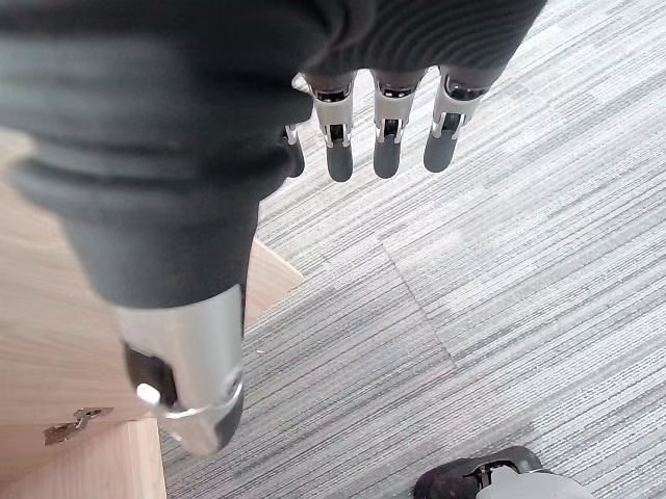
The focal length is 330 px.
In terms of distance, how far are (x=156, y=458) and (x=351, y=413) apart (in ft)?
1.217

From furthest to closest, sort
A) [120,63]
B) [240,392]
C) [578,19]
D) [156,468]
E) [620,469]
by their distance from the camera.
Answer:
[578,19]
[156,468]
[620,469]
[240,392]
[120,63]

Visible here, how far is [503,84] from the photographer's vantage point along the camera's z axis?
692 millimetres

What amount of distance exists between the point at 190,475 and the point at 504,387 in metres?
0.570

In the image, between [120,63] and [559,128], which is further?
[559,128]

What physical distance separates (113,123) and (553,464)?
2.056 ft

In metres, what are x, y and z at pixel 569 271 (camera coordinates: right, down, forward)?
(0.410, 0.011, 0.535)

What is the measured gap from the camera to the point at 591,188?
0.569m

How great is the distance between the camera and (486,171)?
638mm

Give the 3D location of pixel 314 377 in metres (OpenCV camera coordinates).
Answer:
(-0.004, 0.206, 0.599)

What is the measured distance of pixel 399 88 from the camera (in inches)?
5.22

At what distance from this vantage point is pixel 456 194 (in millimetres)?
639

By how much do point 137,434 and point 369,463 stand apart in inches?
16.52

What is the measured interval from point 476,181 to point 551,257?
191 millimetres

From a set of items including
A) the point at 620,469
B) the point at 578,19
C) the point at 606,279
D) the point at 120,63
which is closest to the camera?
the point at 120,63

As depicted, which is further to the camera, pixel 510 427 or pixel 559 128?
pixel 559 128

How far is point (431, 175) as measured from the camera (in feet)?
2.198

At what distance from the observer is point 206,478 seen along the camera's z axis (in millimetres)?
603

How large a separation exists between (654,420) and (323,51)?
0.651 metres

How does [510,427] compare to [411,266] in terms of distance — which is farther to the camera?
[411,266]

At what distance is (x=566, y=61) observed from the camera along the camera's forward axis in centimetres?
66.4

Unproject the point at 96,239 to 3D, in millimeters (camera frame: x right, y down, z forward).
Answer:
(-37, -4, 55)

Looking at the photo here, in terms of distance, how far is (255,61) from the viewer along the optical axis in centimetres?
4.8
